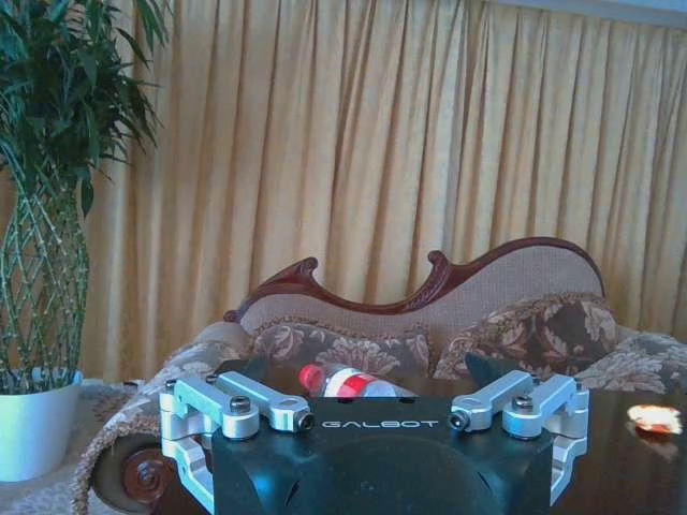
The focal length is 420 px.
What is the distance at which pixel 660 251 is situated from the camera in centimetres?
255.3

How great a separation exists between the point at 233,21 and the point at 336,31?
0.542m

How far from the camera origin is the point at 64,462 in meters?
1.684

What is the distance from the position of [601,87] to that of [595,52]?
7.98 inches

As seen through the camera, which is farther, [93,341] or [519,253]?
[93,341]

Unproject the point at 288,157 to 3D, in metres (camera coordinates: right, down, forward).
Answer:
(-0.306, -0.574, 2.303)

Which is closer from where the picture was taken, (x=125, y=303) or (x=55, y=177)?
(x=55, y=177)

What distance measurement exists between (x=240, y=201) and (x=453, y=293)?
1.214m

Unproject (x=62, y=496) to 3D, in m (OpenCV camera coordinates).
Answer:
(-0.994, 0.826, 1.484)

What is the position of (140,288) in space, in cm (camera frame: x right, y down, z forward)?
(-109.3, 13.6, 225.6)

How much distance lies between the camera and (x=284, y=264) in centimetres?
234.2

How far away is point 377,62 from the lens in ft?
7.547

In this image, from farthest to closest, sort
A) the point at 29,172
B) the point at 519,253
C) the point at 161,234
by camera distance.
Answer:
the point at 161,234
the point at 519,253
the point at 29,172

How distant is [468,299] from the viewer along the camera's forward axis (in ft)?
6.056

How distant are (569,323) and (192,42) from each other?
7.346 feet

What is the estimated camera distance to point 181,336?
2.319 m

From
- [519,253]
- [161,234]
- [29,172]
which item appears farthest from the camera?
[161,234]

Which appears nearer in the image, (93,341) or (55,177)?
(55,177)

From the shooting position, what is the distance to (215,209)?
2276 mm

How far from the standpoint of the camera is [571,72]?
2.409 meters

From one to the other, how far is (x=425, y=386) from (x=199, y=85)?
2135mm

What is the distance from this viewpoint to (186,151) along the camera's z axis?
88.12 inches

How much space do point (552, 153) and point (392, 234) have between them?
105.1 centimetres
